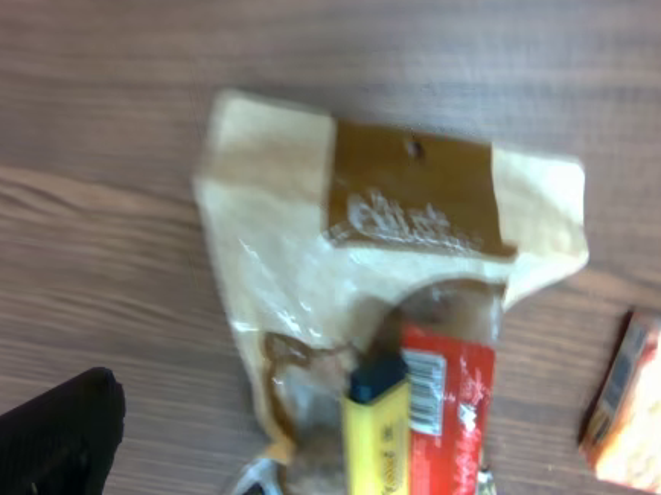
**Question:** Tell me the sideways distance I'd have to cover to line up with the red snack packet located at <450, 363>. Round it. Tell me briefly.
**Answer:** 2 centimeters to the right to line up with the red snack packet located at <450, 363>.

**Question:** Compute the distance along the gripper's forward axis from the finger tips to the red snack packet located at <450, 363>. Round it. Tell me briefly.
**Answer:** 7 centimeters or so.

